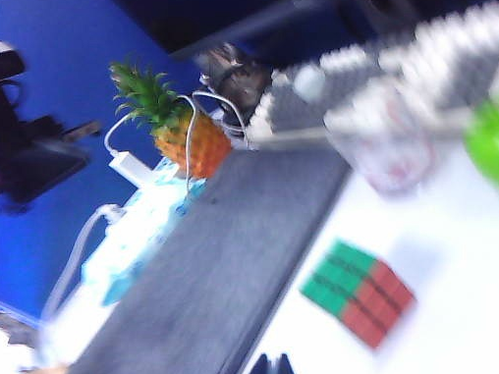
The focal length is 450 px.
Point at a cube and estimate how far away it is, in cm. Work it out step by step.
Location: (358, 293)
Opposite edges: (322, 260), (397, 322)
Span in the image = √((397 − 322)² + (322 − 260)²) = 97 px
Actual span ≈ 7.6 cm
Depth = focal length × actual span ÷ span in the image = 450 × 7.6 ÷ 97 = 35.3 cm
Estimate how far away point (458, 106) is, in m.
0.416
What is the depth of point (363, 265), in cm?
33.8
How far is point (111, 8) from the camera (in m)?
0.826
